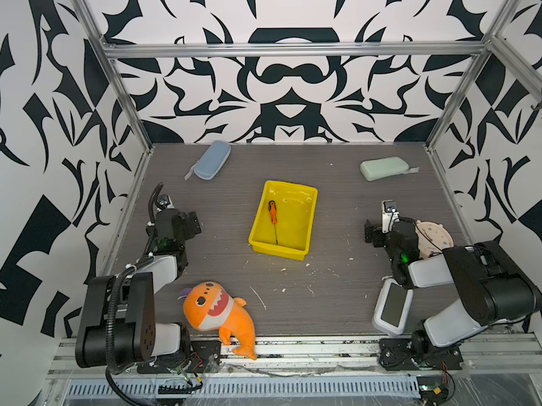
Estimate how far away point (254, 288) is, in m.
0.864
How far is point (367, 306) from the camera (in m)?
0.838
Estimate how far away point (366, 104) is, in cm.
114.2
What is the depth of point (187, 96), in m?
1.114
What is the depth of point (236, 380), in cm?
72.2
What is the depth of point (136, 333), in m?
0.431
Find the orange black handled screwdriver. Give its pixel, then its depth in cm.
(272, 205), 102.1 cm
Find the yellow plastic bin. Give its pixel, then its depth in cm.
(296, 205), 104.7 cm
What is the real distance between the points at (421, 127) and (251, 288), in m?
0.908
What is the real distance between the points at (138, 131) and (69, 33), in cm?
42.2
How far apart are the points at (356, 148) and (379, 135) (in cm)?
11.7
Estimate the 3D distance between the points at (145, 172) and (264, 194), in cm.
52.9
